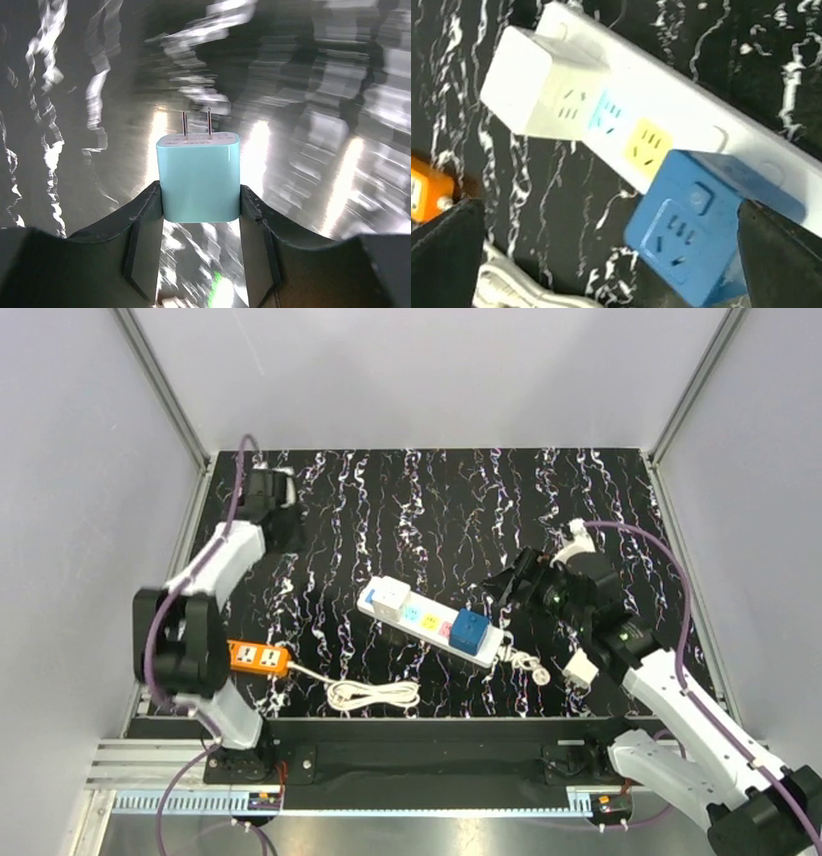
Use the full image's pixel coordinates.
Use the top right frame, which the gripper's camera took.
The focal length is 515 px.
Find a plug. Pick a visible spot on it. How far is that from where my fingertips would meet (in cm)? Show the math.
Where the fingertips would meet: at (609, 212), depth ≈ 14.9 cm
Plug: at (695, 230), depth ≈ 24.8 cm
Forward = object depth - fingertip depth = 24.8 - 14.9 = 9.9 cm
Right of the fingertips ≈ 4.1 cm
Down from the fingertips ≈ 2.1 cm
Distance = sqrt(forward^2 + right^2 + down^2) = sqrt(9.9^2 + 4.1^2 + 2.1^2) = 10.9 cm
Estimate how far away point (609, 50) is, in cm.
37.4
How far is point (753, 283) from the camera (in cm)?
13.1
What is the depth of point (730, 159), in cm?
28.8
